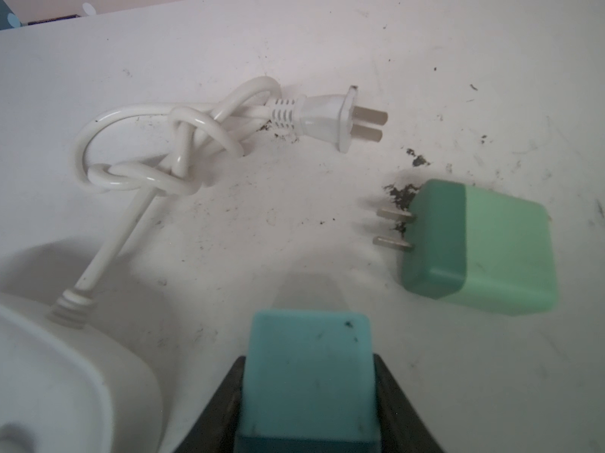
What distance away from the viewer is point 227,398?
73 millimetres

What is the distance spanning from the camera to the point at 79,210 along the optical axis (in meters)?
0.13

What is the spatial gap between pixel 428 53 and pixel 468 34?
0.120 ft

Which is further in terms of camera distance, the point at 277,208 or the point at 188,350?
the point at 277,208

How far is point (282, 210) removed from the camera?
0.420 feet

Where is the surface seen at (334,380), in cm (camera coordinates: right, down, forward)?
(1.0, 4.2, 7.5)

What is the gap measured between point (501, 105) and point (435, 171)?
6.5cm

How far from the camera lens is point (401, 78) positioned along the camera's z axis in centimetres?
16.0

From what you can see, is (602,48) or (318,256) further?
(602,48)

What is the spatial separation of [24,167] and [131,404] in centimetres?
14.9

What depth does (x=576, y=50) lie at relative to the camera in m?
0.16

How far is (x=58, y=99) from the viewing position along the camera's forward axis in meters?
0.17

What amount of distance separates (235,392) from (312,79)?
163 mm

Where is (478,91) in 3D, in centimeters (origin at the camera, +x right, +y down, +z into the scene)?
(10.9, -7.8, 15.3)

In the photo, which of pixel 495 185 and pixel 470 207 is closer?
pixel 470 207

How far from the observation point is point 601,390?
9.3cm

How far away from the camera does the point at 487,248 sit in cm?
8.9

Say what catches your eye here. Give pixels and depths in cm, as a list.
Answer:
- teal plug (306, 392): 7.4 cm
- green plug (488, 247): 8.9 cm
